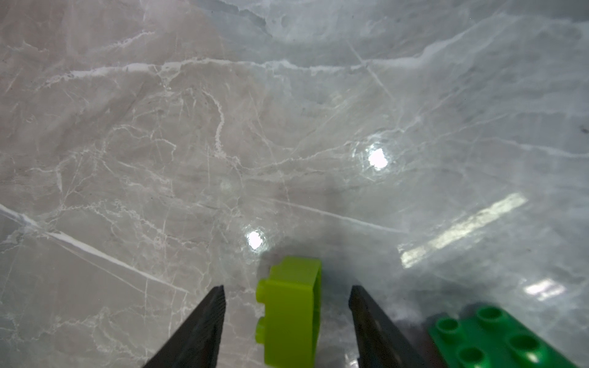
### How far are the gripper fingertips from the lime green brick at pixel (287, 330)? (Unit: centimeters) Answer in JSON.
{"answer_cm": 1.3}

